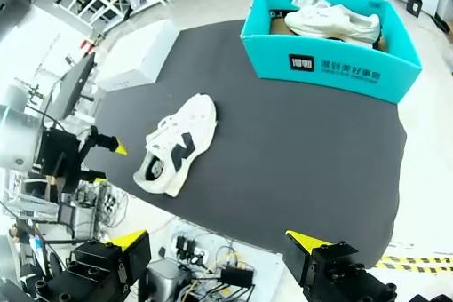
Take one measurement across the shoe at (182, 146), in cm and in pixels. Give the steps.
True size ≈ 12.3 cm
Edge pixels: (156, 130), (197, 156)
Size in the image = √((197 - 156)² + (156 - 130)²) = 49 px
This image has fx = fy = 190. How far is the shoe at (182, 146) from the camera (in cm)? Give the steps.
Depth = focal length · true size / size in the image = 190 · 12.3 / 49 = 47.7 cm
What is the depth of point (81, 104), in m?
2.317
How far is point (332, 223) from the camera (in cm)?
33.3
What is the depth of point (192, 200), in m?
0.477
